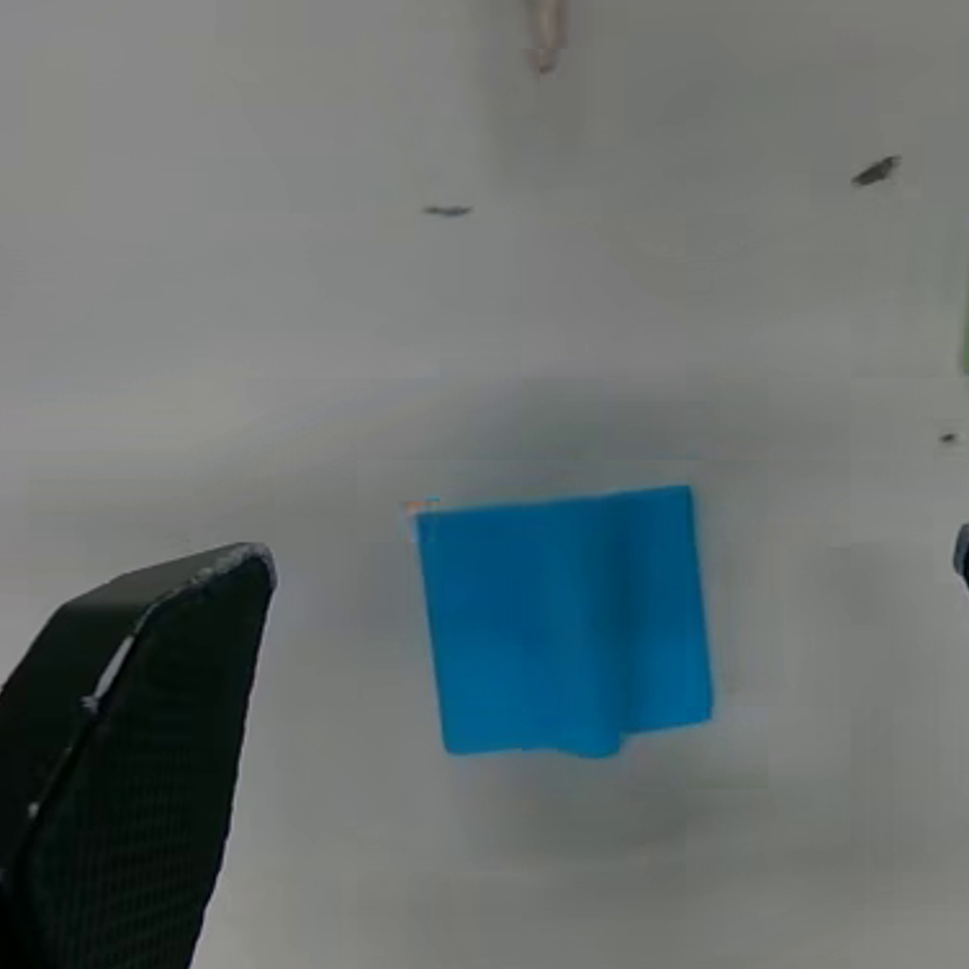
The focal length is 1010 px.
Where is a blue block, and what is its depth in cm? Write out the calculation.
Pixel: (564, 605)
Opposite edges: (433, 643), (702, 615)
Size in the image = sqrt((702 - 433)**2 + (643 - 615)**2) = 270 px
Real size ~ 3.2 cm
Depth = focal length * real size / size in the image = 1010 * 3.2 / 270 = 12.0 cm
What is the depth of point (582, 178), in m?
0.137
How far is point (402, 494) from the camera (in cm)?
13.1
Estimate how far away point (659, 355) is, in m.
0.138
